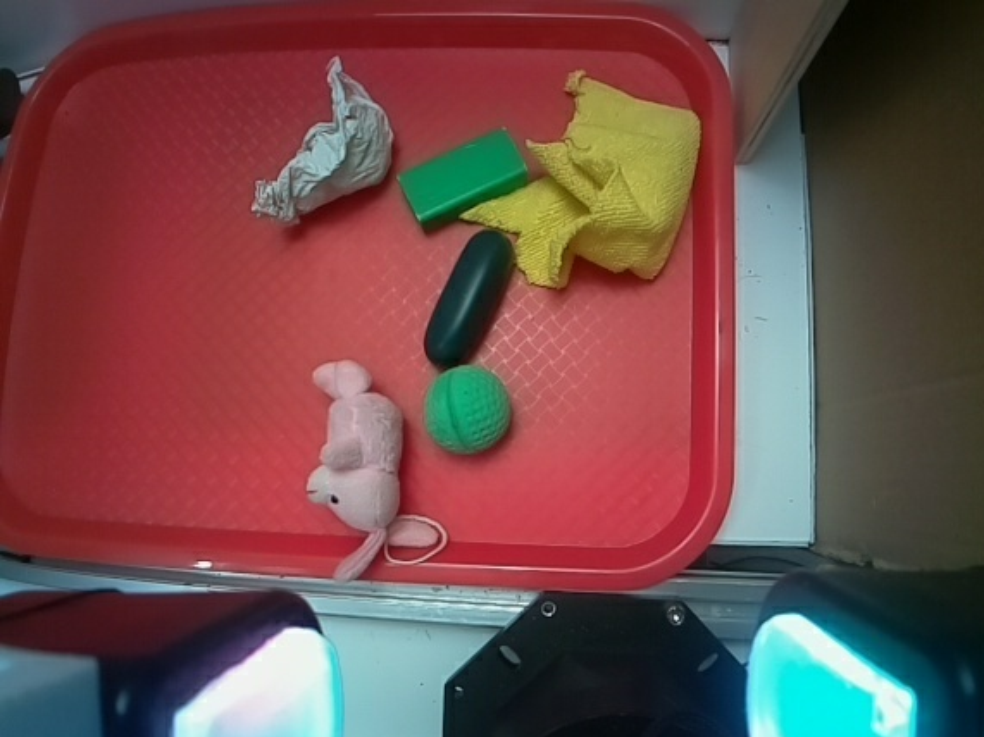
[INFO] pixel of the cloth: (x=604, y=198)
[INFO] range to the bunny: 0.256 meters
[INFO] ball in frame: yes
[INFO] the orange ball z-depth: not in the image
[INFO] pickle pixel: (x=469, y=295)
